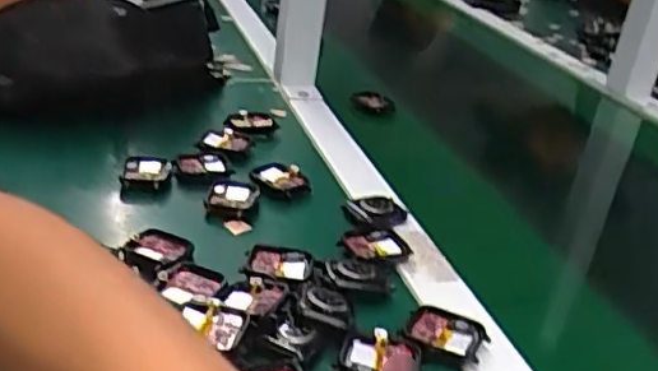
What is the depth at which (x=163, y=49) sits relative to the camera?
77.4 cm

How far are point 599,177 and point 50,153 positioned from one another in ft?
2.203

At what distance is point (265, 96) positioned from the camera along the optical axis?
81.2cm

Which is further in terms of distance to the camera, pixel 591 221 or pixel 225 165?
pixel 591 221

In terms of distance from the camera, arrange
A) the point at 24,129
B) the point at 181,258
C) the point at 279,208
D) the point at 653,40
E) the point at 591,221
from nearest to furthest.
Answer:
the point at 181,258
the point at 279,208
the point at 24,129
the point at 653,40
the point at 591,221

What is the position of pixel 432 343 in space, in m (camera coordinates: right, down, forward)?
(0.059, 0.091, 0.429)

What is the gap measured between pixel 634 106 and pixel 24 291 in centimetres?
81.0

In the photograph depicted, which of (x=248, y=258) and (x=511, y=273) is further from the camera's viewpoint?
(x=511, y=273)

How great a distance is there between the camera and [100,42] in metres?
0.631

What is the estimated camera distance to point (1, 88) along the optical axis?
630mm

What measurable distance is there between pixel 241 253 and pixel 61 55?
26.6cm

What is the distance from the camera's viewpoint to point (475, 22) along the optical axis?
1.398 m

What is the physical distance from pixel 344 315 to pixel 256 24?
811 mm

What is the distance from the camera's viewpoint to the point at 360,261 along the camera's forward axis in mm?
490

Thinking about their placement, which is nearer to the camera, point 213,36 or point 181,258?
point 181,258

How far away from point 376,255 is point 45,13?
1.236ft

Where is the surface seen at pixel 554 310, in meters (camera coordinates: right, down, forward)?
(0.314, 0.175, 1.056)

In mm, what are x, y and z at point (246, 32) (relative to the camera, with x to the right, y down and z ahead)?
(-123, -228, 1092)

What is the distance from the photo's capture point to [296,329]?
419 millimetres

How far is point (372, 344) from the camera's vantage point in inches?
16.57

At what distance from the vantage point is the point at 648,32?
2.933 feet

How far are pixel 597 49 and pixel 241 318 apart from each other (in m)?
0.867

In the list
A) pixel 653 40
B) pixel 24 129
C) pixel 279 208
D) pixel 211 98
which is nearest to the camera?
pixel 279 208
